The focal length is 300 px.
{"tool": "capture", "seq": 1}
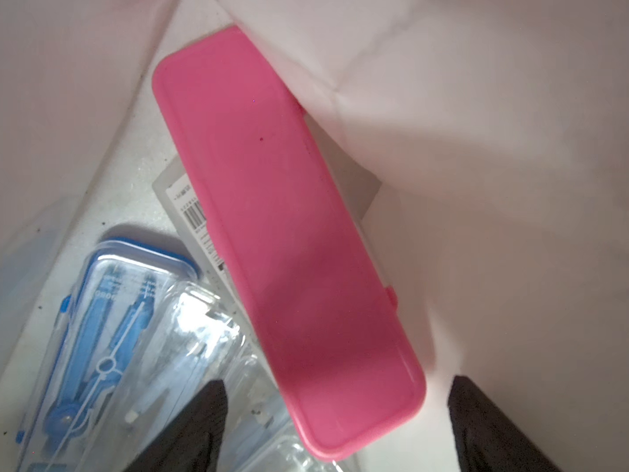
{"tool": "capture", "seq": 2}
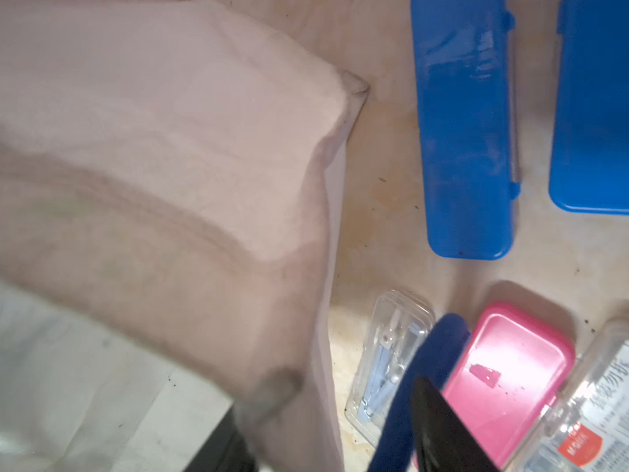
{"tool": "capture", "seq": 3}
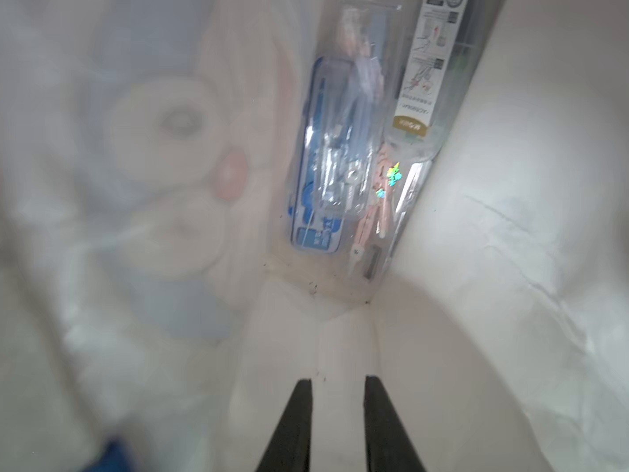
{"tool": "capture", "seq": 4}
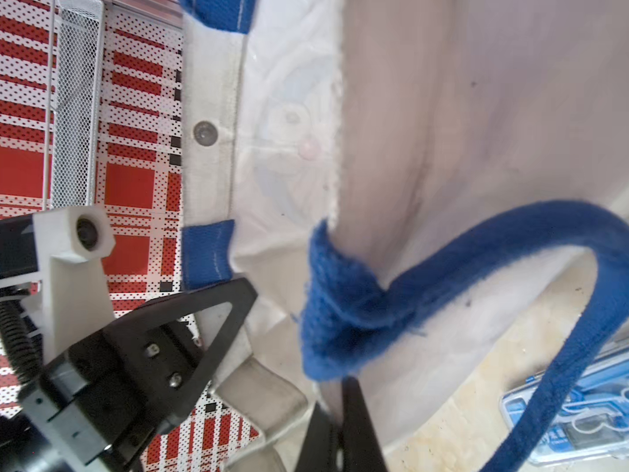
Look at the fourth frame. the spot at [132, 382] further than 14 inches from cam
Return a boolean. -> false
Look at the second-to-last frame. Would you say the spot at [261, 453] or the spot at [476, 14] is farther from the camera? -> spot at [261, 453]
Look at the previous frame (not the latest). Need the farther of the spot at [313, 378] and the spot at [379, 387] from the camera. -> spot at [313, 378]
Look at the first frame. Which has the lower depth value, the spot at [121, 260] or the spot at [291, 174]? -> spot at [291, 174]
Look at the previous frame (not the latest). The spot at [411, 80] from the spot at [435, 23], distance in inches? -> 1.3
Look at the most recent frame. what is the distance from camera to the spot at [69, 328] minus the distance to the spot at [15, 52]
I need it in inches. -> -11.0
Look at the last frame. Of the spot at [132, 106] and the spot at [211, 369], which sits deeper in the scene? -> spot at [132, 106]
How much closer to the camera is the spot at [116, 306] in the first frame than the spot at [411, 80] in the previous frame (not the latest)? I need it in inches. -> 1.3
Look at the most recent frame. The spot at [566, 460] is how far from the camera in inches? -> 8.5
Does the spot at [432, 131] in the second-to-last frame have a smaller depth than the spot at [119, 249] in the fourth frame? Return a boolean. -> true
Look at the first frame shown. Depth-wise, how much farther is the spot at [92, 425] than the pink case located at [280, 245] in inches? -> 2.9
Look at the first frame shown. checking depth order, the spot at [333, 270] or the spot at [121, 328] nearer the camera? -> spot at [333, 270]
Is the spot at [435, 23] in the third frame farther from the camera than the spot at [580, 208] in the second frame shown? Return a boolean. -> true
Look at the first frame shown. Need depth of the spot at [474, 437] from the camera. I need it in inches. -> 3.2
